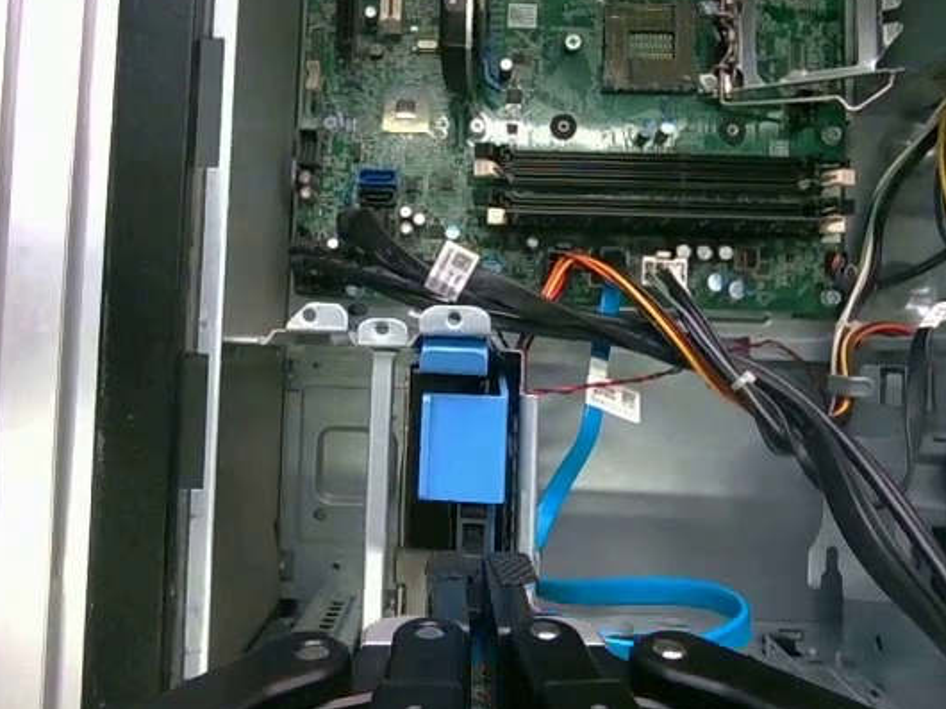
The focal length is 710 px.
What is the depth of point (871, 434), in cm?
26.5
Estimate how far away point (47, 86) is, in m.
0.352
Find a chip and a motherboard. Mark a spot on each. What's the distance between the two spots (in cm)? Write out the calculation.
Chip: pixel (650, 36), depth ≈ 31.7 cm
Motherboard: pixel (523, 93), depth ≈ 31.9 cm
Difference in the image plane ≈ 6.2 cm
Depth difference = 31.9 - 31.7 = 0.2 cm
Distance = √(difference in the image plane² + depth difference²) = √(6.2² + 0.2²) = 6.2 cm
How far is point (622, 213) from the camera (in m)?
0.293
